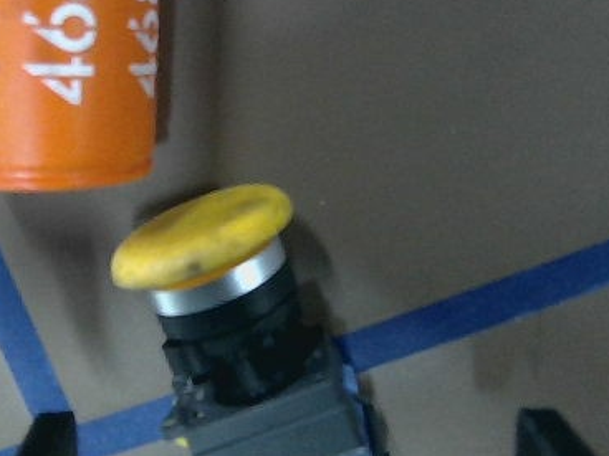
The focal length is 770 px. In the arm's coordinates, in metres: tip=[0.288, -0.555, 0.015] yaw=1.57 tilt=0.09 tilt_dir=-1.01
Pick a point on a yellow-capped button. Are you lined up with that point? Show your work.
Yellow-capped button: at (206, 237)
Going straight down, the gripper lands at: (300, 424)
Error right in the image ≈ -0.017 m
Error up in the image ≈ 0.044 m
Image right, in the arm's axes = (cos(yaw), sin(yaw)) = (cos(1.57), sin(1.57)) = (0.001, 1.000)
Image up, in the arm's axes = (-sin(yaw), cos(yaw)) = (-1.000, 0.001)
Move = error right × image right + error up × image up = -0.017 × (0.001, 1.000) + 0.044 × (-1.000, 0.001) = (-0.044, -0.017) m
New position = tip + move = (0.288, -0.555) + (-0.044, -0.017) = (0.244, -0.572) m
Distance to move = √((-0.044)² + (-0.017)²) = 0.047 m
Lined up (within 0.02 m)? 0.047 ≥ 0.02, so no
